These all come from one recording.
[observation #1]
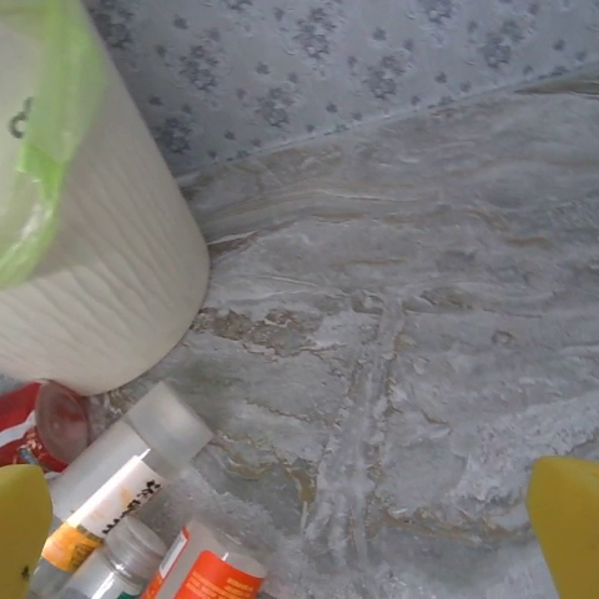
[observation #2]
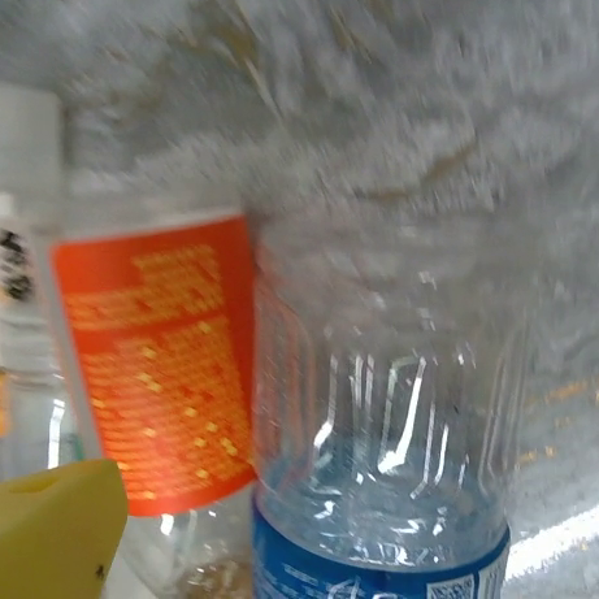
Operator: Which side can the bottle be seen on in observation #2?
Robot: Right
